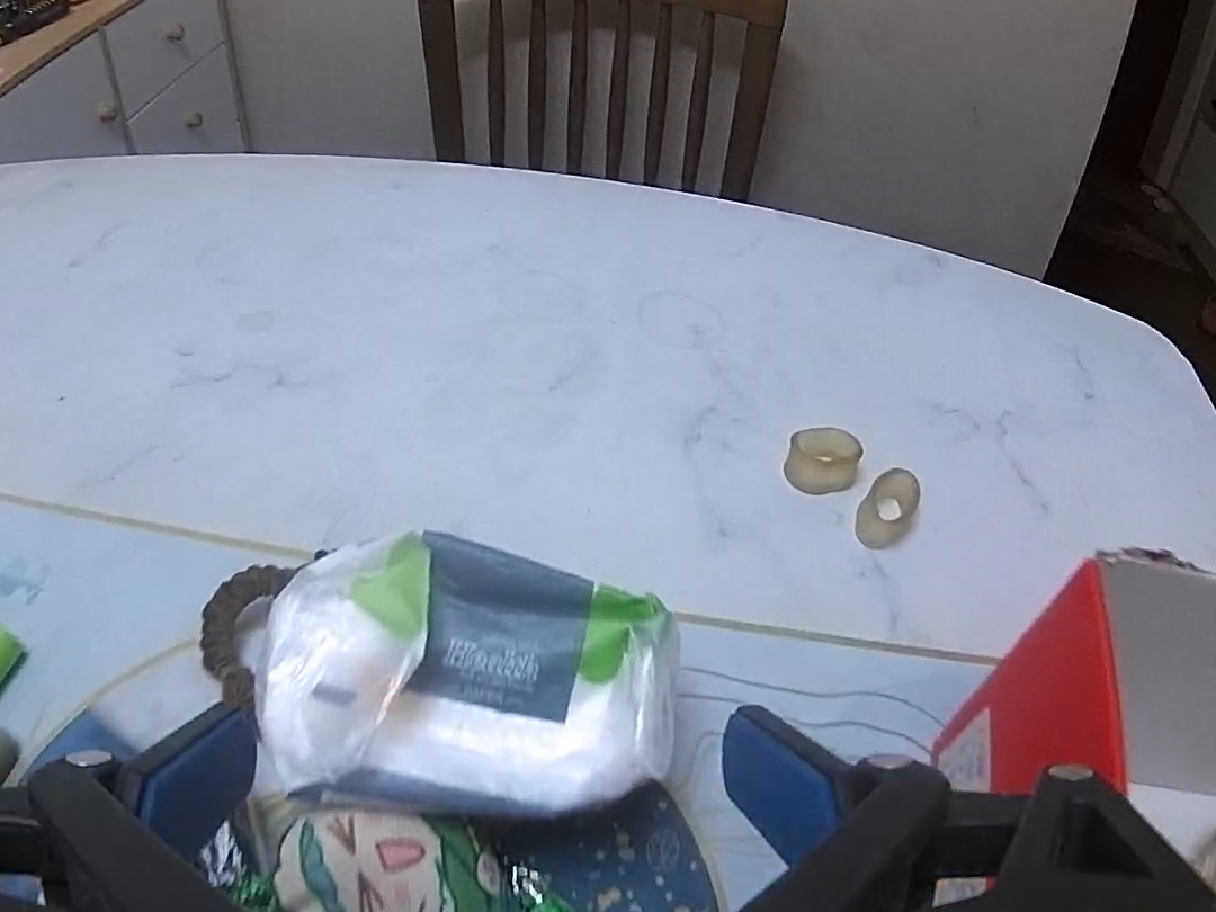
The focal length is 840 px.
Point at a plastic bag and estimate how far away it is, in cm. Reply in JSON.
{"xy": [446, 674], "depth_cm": 21.9}
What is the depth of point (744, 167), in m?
1.012
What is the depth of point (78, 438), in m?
0.362
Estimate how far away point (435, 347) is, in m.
0.392
